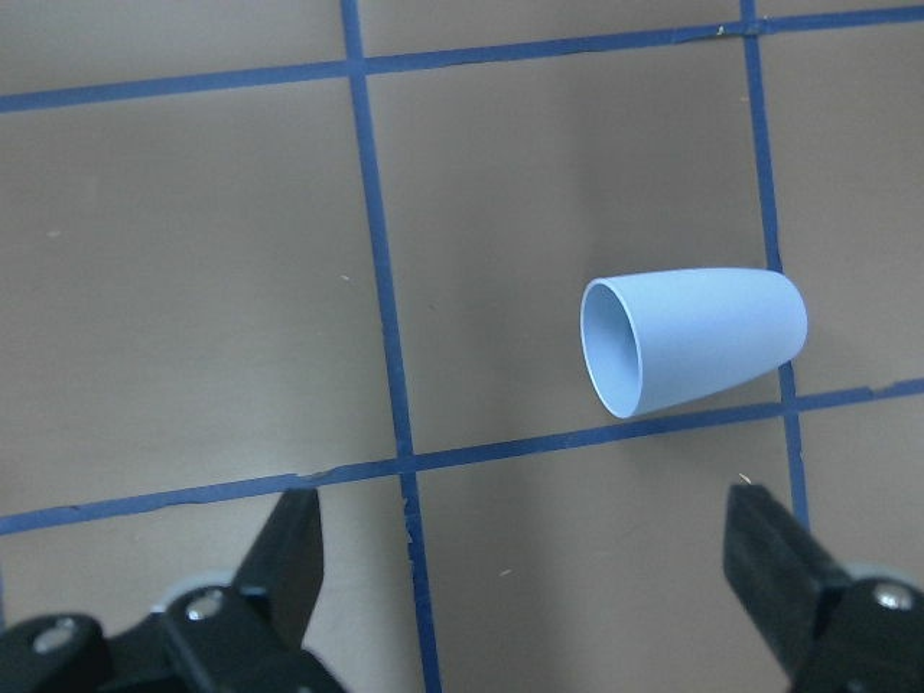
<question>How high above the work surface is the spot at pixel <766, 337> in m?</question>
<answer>0.062 meters</answer>
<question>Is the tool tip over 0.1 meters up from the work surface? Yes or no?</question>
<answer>Yes</answer>
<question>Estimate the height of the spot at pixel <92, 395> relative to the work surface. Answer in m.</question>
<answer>0.000 meters</answer>
